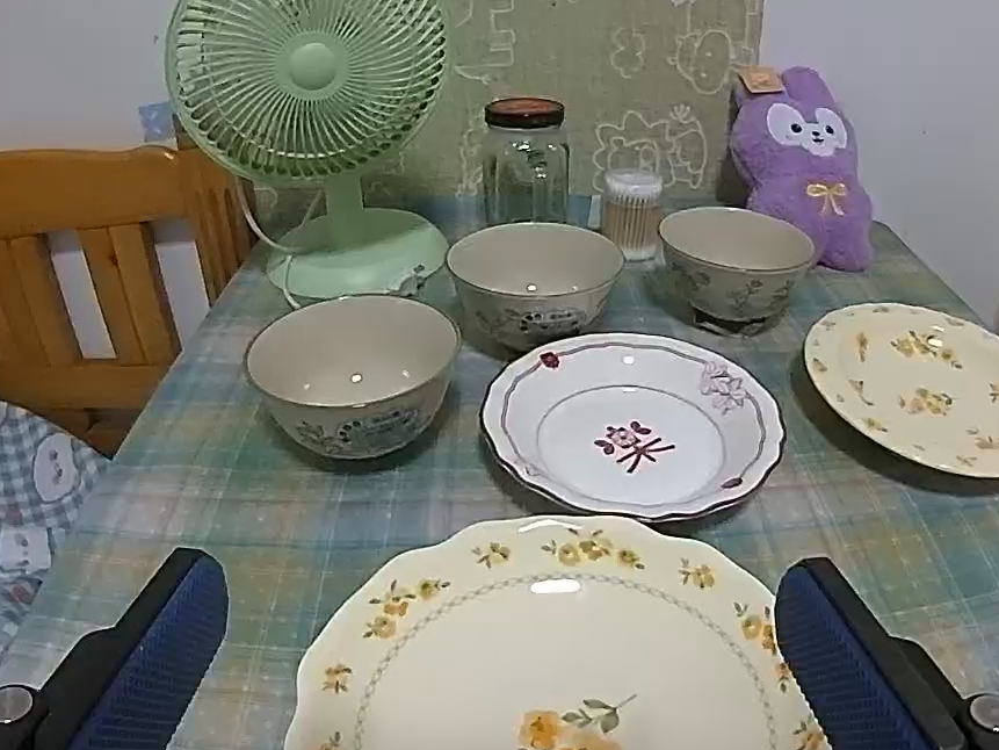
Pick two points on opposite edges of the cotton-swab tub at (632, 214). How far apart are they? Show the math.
Actual span ≈ 8.1 cm
Edge pixels: (628, 255), (632, 169)
Apparent span = √((632 − 628)² + (255 − 169)²) = 86 px
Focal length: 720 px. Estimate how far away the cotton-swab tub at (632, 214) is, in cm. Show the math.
Depth = focal length × actual span ÷ apparent span = 720 × 8.1 ÷ 86 = 67.8 cm
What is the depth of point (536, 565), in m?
0.326
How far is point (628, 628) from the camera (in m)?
0.305
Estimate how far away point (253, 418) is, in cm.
46.4
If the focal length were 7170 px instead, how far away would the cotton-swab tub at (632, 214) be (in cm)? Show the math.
Depth = focal length × actual span ÷ apparent span = 7170 × 8.1 ÷ 86 = 675.3 cm
